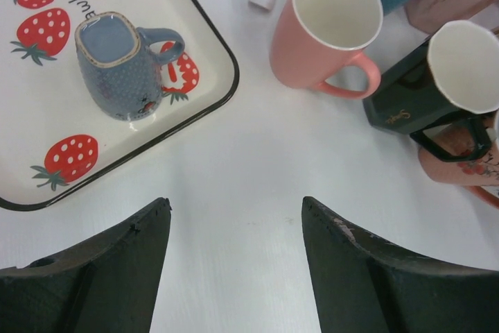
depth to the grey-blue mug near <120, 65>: 22.0 cm.
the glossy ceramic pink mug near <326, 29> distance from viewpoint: 30.0 cm.
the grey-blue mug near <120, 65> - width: 7.2 cm.
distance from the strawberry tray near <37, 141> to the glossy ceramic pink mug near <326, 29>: 30.3 cm.
